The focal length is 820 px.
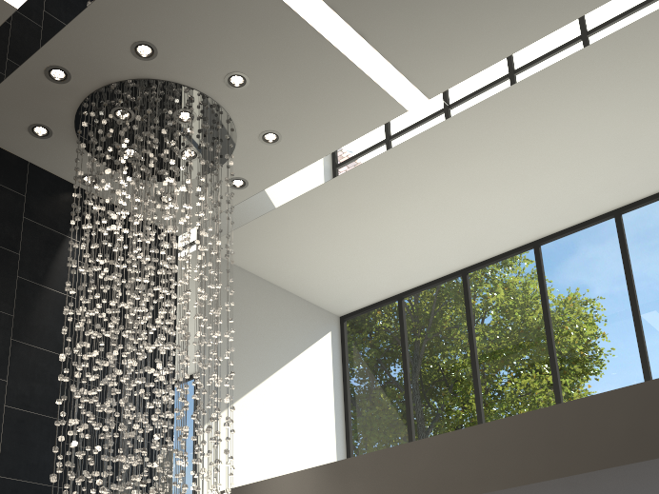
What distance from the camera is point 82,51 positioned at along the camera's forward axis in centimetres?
625

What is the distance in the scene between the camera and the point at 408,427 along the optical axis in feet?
29.2

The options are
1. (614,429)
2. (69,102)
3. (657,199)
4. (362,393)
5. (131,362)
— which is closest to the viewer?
(614,429)

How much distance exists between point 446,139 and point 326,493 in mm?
3166

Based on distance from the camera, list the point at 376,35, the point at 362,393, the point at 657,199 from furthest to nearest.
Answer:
1. the point at 362,393
2. the point at 657,199
3. the point at 376,35

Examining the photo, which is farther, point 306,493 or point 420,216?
point 420,216

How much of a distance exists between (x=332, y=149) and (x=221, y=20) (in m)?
1.66

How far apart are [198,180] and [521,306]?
3.63m

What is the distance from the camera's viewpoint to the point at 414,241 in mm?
8713

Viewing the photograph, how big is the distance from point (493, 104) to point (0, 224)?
4102 millimetres

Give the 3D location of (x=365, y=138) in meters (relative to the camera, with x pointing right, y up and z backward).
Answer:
(0.30, 0.89, -7.23)

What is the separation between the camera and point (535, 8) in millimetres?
6088

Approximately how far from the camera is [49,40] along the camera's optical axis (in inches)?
242

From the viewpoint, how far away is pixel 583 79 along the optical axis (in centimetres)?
672

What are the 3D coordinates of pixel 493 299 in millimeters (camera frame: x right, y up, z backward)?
(1764, -567, -8870)

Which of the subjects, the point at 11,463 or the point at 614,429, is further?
the point at 11,463

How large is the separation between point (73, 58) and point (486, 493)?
430 cm

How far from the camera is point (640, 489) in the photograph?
557cm

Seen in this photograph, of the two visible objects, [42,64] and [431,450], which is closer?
[431,450]

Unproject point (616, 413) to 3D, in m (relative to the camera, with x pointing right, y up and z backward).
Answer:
(1.83, -1.05, -5.13)

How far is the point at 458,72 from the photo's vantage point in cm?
660

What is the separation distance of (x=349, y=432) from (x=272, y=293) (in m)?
1.85

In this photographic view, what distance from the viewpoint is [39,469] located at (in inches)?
243
